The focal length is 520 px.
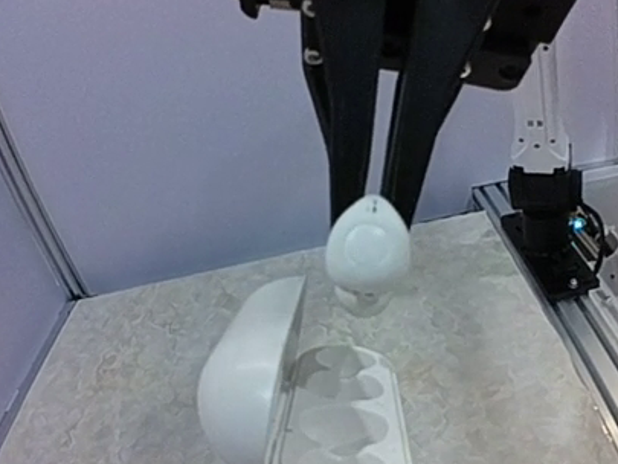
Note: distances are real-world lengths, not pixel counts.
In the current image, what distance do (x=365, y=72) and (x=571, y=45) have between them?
0.755m

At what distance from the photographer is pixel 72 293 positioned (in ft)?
2.966

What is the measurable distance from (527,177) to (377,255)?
0.524 m

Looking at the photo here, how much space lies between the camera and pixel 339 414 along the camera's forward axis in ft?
0.301

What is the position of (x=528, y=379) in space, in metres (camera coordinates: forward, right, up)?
(0.469, 0.217, -0.146)

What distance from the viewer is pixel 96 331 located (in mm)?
748

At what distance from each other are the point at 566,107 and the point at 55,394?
885mm

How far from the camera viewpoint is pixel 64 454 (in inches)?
21.06

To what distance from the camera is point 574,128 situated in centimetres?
76.3

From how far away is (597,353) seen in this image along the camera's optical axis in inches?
18.38

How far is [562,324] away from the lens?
518 mm

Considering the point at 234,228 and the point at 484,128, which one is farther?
the point at 234,228

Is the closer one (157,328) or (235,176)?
(157,328)

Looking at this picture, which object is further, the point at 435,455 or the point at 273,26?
the point at 273,26

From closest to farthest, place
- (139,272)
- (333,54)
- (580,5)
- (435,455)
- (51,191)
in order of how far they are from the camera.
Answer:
(333,54)
(435,455)
(580,5)
(51,191)
(139,272)

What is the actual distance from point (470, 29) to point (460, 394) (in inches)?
17.46

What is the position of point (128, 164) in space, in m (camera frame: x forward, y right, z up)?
(0.805, -0.292, 0.111)

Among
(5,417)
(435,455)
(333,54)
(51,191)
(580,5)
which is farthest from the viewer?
(51,191)

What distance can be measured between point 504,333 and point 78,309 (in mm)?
676

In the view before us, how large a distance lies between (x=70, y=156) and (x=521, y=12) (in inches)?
31.86

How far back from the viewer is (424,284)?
2.126 ft

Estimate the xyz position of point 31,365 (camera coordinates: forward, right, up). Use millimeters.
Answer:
(735, -448, -210)

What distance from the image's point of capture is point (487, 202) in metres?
0.787
